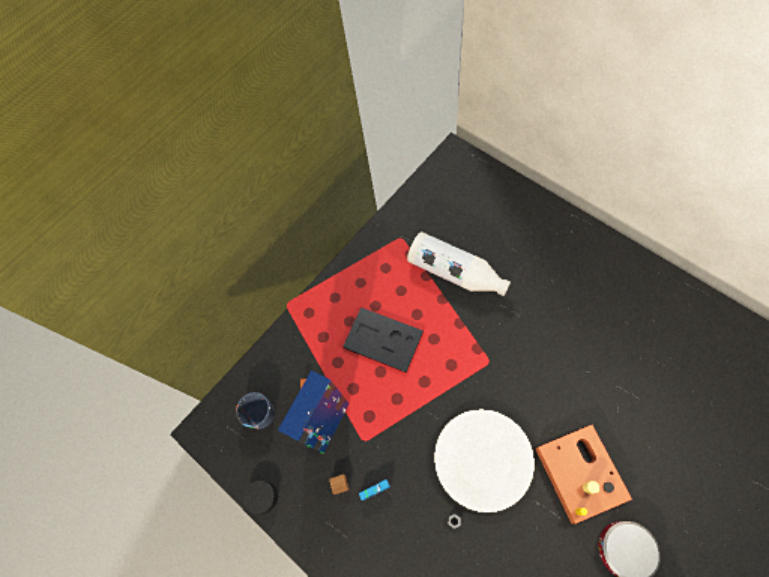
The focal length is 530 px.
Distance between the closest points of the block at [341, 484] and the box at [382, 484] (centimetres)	2.1 cm
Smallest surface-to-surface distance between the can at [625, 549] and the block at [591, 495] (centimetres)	2.2 cm
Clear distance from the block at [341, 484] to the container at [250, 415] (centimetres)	15.1 cm
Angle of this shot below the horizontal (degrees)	67°
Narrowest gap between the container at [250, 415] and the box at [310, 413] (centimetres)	7.6 cm
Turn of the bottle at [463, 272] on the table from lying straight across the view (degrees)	29°
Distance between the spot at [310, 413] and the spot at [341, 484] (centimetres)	19.5 cm
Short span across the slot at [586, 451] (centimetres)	2.2 cm
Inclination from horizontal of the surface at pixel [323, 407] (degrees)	89°
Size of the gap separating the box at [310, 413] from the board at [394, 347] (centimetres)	9.0 cm
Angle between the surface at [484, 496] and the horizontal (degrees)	20°
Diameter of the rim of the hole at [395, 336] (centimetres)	2.4 cm
